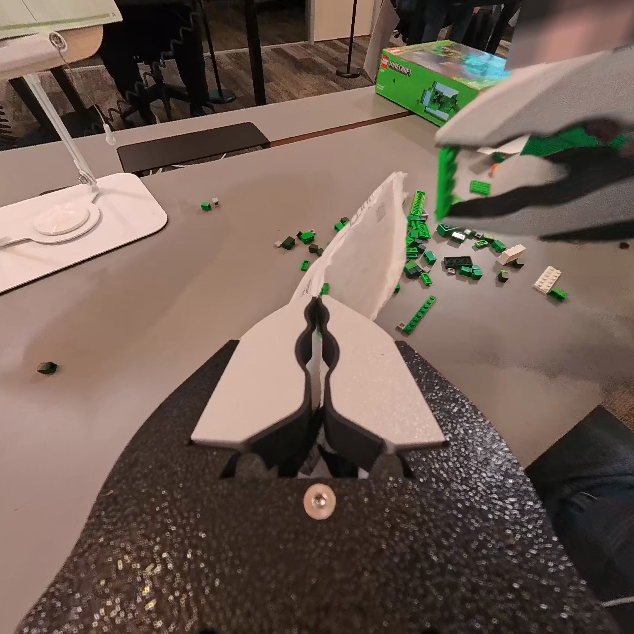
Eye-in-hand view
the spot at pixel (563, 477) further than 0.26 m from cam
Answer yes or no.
yes

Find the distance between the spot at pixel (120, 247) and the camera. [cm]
approximately 34.2 cm

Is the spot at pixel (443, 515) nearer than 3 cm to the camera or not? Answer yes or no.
no

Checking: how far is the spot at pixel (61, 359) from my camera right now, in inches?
approximately 10.2 in

